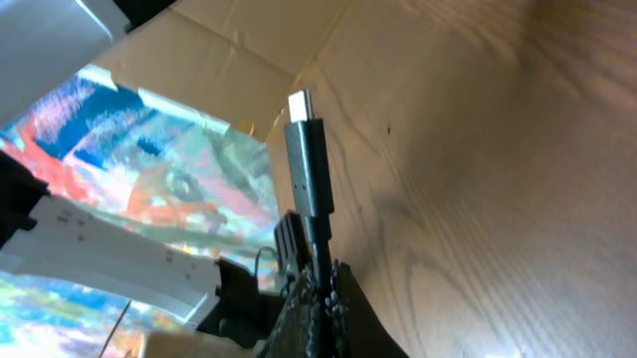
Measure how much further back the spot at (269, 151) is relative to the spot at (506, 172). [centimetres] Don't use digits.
Fifty-six centimetres.

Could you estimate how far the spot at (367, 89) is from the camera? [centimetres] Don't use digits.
Fifty-five centimetres.

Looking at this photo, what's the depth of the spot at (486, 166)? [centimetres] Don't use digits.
Thirty-two centimetres.

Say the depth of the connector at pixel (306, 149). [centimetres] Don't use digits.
Nine centimetres.

